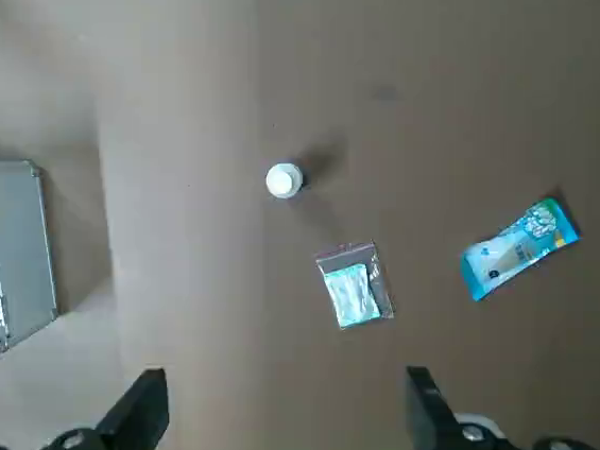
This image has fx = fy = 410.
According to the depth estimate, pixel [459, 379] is 641mm from the camera.
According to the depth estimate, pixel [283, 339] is 647mm from the camera.
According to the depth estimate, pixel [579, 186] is 582mm from the camera.
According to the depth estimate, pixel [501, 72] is 564mm from the camera.
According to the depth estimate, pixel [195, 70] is 588mm from the camera.
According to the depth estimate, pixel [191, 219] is 624mm from the camera.
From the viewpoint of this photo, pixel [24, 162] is 601mm away.
